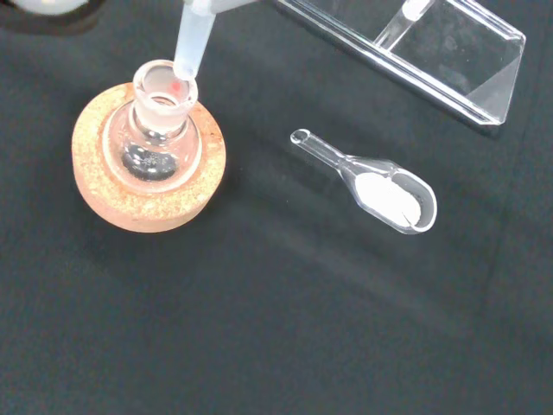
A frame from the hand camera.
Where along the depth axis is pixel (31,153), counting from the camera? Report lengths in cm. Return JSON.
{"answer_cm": 28.8}
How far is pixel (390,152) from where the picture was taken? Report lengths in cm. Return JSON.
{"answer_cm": 36.8}
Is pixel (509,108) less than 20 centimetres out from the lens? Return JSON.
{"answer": false}
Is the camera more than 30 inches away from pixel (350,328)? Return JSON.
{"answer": false}
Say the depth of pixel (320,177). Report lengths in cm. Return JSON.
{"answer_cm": 34.3}
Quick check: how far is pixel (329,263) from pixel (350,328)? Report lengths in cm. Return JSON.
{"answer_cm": 4.1}
